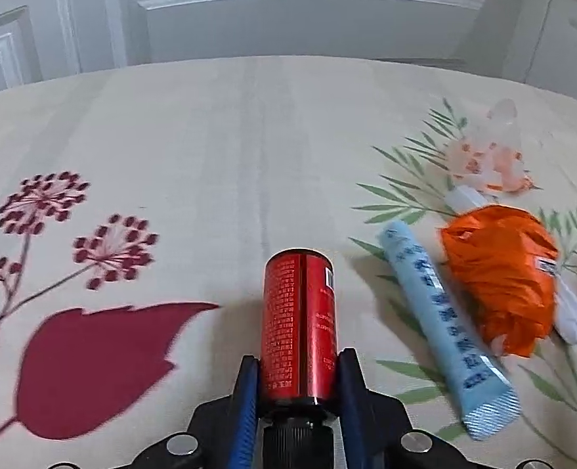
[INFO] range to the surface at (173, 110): 0.257 m
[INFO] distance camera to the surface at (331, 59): 0.335 m
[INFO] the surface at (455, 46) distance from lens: 0.667 m
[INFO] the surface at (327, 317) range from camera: 0.118 m
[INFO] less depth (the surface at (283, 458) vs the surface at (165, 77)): the surface at (283, 458)
